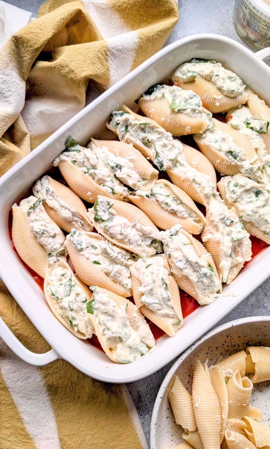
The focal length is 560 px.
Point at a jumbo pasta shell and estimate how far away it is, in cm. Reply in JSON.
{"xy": [150, 312], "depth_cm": 41.8}
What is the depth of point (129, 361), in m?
0.408
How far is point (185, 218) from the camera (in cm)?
42.2
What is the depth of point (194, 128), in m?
0.425
